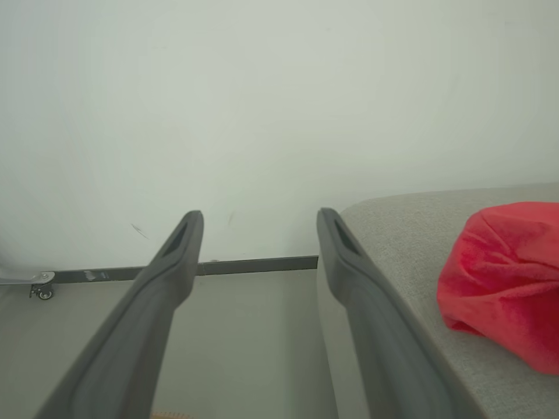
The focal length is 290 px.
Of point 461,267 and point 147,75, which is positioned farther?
point 147,75

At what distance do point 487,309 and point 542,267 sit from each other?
0.045 metres

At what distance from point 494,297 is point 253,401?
0.485 m

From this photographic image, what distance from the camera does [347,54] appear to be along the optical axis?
0.570 m

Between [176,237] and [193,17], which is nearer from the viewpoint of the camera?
[176,237]

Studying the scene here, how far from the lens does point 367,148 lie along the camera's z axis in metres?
0.671

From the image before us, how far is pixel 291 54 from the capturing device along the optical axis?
22.16 inches

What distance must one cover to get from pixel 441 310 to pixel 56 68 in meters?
0.763

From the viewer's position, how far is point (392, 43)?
1.849ft

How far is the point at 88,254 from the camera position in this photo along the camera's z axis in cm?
77.7

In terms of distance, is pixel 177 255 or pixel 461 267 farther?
pixel 461 267

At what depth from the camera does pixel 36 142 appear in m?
0.608

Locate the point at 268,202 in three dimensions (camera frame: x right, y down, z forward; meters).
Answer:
(-0.028, -0.017, 0.727)

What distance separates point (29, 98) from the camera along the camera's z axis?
1.839 ft

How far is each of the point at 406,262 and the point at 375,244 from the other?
5.0 centimetres

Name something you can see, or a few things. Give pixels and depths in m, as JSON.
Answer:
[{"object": "seat", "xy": [396, 245], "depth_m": 0.378}, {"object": "garment", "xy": [524, 291], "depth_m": 0.214}]

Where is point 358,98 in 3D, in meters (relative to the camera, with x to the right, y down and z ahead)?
(0.163, -0.228, 0.613)

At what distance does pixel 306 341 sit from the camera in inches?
25.59
